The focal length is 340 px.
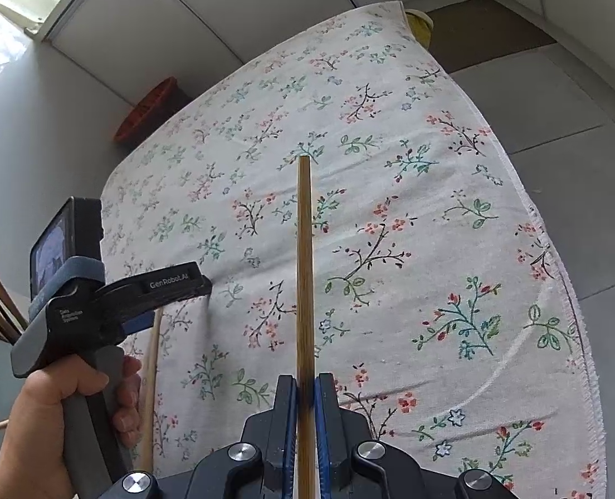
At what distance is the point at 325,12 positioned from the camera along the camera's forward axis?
0.87m

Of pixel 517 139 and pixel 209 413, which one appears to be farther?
pixel 517 139

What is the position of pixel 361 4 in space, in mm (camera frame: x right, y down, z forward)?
(162, -761, 849)

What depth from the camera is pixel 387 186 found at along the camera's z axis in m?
0.25

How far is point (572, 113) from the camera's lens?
499mm

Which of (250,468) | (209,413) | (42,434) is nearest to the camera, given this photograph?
(250,468)

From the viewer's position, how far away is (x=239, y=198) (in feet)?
1.11

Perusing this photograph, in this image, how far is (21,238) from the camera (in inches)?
22.14

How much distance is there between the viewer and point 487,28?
72.3cm

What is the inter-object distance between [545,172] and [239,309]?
553 millimetres

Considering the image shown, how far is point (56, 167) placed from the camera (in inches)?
27.71

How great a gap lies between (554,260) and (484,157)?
9.0cm

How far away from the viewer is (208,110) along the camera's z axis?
48.8 centimetres

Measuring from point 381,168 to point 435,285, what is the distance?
0.11 metres

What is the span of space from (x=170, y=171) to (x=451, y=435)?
46.5 cm

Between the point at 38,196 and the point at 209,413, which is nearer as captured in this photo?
the point at 209,413

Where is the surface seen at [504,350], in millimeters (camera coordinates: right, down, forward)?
(103, 49, 152)

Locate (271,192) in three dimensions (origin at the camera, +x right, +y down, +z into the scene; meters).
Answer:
(-0.033, -0.053, 0.315)

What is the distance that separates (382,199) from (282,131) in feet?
0.54

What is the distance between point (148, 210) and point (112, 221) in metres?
0.13

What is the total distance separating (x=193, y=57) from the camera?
936 mm

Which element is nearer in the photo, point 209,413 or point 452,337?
point 452,337

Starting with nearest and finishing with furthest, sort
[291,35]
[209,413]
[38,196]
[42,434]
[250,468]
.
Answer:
[250,468], [42,434], [209,413], [38,196], [291,35]
